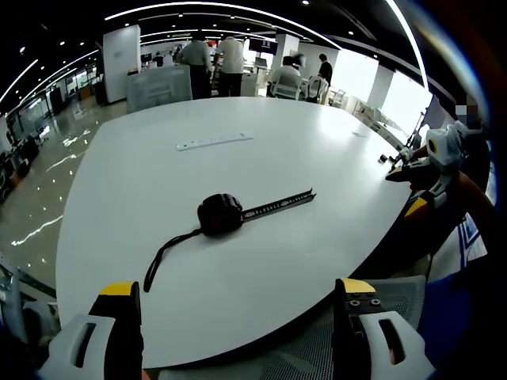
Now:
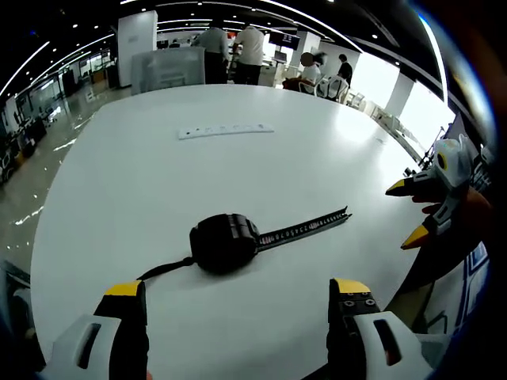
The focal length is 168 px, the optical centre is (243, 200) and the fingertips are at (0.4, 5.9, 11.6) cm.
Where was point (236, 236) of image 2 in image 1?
[226, 205]
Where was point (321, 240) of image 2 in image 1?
[292, 214]
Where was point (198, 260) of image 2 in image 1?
[203, 229]
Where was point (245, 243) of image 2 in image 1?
[233, 210]
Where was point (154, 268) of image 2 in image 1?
[171, 240]
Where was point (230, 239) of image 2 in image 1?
[225, 207]
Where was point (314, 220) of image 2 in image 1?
[284, 199]
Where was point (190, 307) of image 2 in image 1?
[199, 264]
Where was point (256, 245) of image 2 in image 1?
[241, 214]
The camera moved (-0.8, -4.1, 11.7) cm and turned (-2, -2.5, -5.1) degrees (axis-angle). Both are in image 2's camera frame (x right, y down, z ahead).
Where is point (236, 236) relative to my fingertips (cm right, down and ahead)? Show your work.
Same point in image 1: (226, 205)
Lens distortion: small
Corrected for the turn = (226, 205) rotated by (2, 2.5, 5.1) degrees = (233, 198)
Shift in y = 198 - 236 = -38 px
Pixels from centre = 198 - 200 = -2 px
Depth = (focal length · move down - pixels from centre · move ahead) / shift = (168 · (-4.1) - (-2) · 11.7) / (-38) = (-688.8 - (-23.4)) / (-38) = -665.4 / (-38) = 17.5 cm
Right of the camera = (x - centre x) · depth / focal length = (236 - 243) · 17.5 / 168 = -0.7 cm
Down from the camera = (y - centre y) · depth / focal length = (236 - 200) · 17.5 / 168 = 3.8 cm
Offset = (right, down, depth) - fingertips = (-0.7, 3.8, 17.5) - (0.4, 5.9, 11.6) = (-1.1, -2.1, 5.9) cm
Between the fingers? no
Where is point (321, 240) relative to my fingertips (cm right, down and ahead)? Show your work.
Same point in image 1: (292, 214)
Lens distortion: too large to triangulate
Estimated depth ≈ 27.3 cm
Right of the camera ≈ 14.0 cm
Down from the camera ≈ 7.1 cm
Offset = (right, down, depth) - fingertips = (14.0, 7.1, 27.3) - (0.4, 5.9, 11.6) = (13.6, 1.2, 15.7) cm
Between the fingers? no
